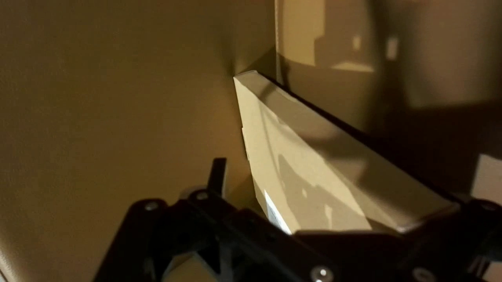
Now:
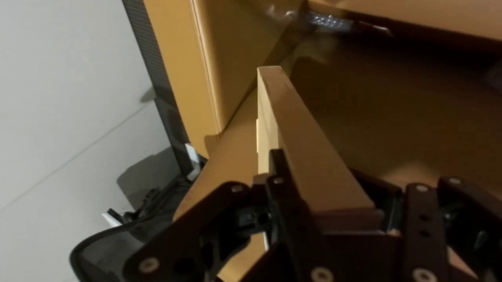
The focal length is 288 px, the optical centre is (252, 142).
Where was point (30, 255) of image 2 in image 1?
out of view
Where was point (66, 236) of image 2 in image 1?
out of view
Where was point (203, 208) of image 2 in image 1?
on the gripper
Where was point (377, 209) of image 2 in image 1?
on the gripper
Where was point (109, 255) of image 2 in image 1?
out of view
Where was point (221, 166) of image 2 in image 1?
out of view
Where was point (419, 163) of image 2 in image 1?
out of view
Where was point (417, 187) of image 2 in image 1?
on the gripper
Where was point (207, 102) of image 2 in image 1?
out of view
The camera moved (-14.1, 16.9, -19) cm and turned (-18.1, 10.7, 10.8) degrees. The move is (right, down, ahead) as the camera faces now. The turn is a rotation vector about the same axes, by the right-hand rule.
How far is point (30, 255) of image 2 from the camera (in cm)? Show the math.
Match in image 1: out of view, so can't triangulate
Depth ≈ 164.1 cm
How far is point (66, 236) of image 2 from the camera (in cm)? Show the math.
Match in image 1: out of view, so can't triangulate
Depth ≈ 180.3 cm
